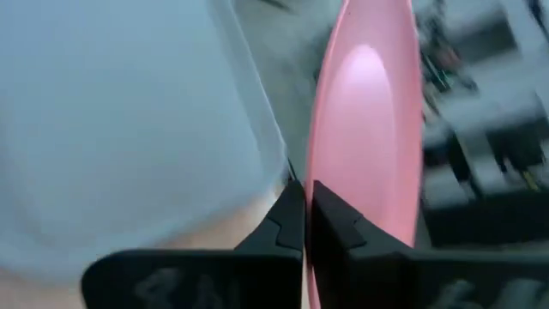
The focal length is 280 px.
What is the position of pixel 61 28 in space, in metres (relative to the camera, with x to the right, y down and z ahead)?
(-0.207, -0.123, 0.266)

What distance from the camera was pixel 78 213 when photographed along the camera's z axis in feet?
0.743

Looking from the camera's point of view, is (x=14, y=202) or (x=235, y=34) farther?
(x=235, y=34)

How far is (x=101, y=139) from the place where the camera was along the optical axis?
260 mm

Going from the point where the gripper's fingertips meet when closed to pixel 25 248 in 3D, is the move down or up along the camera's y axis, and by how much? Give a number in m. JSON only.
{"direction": "down", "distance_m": 0.047}

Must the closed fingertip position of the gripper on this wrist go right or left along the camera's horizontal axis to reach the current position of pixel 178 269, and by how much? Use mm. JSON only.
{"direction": "left", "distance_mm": 23}

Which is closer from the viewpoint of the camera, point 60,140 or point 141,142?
point 60,140

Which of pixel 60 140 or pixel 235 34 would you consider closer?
pixel 60 140

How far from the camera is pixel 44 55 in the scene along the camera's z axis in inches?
9.71

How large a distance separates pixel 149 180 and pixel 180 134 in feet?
0.236

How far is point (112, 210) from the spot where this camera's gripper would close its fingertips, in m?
0.211

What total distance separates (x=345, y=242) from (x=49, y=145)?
261 millimetres

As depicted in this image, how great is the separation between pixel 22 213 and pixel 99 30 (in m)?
0.202

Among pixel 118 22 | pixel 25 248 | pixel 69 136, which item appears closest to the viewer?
pixel 25 248

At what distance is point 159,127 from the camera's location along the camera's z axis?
313 mm

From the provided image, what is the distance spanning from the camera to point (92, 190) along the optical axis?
0.788ft

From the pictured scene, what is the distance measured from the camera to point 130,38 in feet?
1.067

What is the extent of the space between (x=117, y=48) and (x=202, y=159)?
0.155 meters

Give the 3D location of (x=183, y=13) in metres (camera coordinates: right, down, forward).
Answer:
(-0.137, -0.211, 0.410)

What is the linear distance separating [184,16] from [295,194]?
40.9cm

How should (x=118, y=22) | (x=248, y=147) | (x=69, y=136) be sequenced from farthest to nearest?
1. (x=248, y=147)
2. (x=118, y=22)
3. (x=69, y=136)

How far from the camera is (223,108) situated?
405 mm

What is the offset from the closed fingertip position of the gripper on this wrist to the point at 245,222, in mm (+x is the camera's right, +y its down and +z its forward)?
(-50, 70, 258)

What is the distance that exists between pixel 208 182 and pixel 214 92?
0.458ft

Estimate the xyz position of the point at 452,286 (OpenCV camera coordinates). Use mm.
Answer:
(22, 16, 34)

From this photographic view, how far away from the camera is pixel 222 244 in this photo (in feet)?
1.076

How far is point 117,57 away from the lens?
0.997ft
